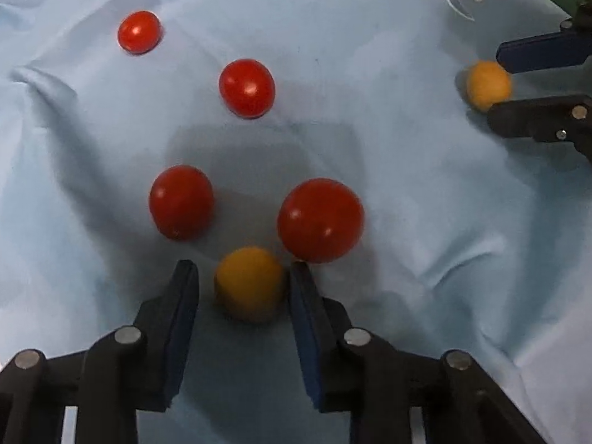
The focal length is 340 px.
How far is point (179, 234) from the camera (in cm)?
12.8
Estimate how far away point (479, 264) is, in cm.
10.9
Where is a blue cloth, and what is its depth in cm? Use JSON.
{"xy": [356, 133], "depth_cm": 14.9}
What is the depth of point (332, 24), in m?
0.181
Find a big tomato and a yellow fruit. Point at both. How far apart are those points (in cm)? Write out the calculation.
Big tomato: at (320, 220), depth ≈ 10.9 cm
Yellow fruit: at (249, 291), depth ≈ 10.9 cm
Difference in the image plane ≈ 3.3 cm
Depth difference = 10.9 − 10.9 = 0.0 cm
Total distance = √(difference in the image plane² + depth difference²) = √(3.3² + 0.0²) = 3.3 cm
